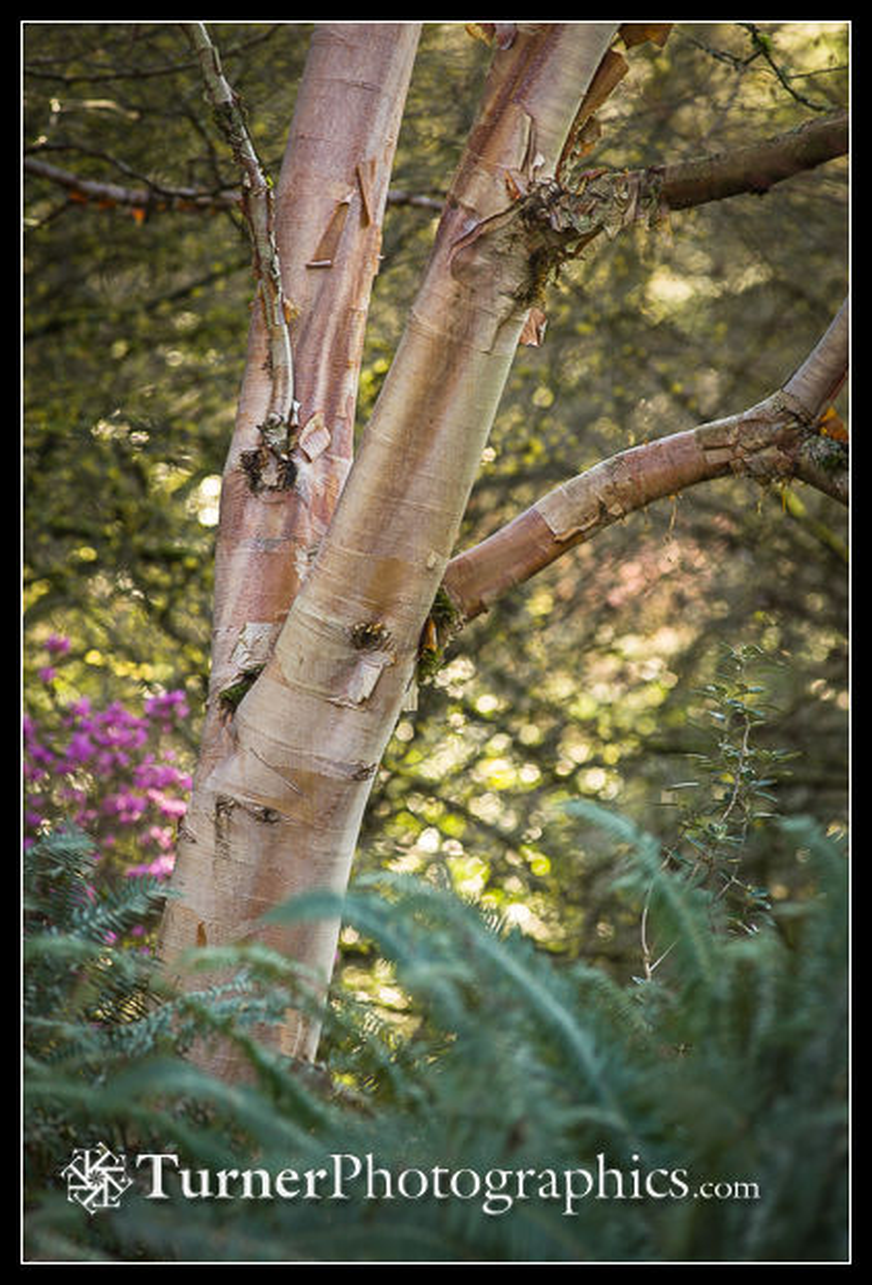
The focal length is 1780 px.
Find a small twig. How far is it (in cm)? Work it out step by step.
Location: (257, 230)
Edges: (203, 23), (286, 445)
Apparent size = √((286 - 203)² + (445 - 23)²) = 430 px
Physical size ≈ 47.1 cm
Depth = focal length × physical size / apparent size = 1780 × 47.1 / 430 = 195.0 cm
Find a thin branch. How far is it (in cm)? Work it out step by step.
Location: (180, 197)
Edges: (23, 168), (441, 209)
Apparent size = √((441 - 23)² + (209 - 168)²) = 420 px
Physical size ≈ 71.8 cm
Depth = focal length × physical size / apparent size = 1780 × 71.8 / 420 = 304.3 cm
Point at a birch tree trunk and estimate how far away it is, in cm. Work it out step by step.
Location: (418, 453)
Edges: (211, 1064), (592, 23)
Apparent size = √((592 - 211)² + (1064 - 23)²) = 1109 px
Physical size ≈ 113.0 cm
Depth = focal length × physical size / apparent size = 1780 × 113.0 / 1109 = 181.4 cm
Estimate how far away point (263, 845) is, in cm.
180.9
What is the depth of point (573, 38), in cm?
171.9
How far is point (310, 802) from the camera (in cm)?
179.9
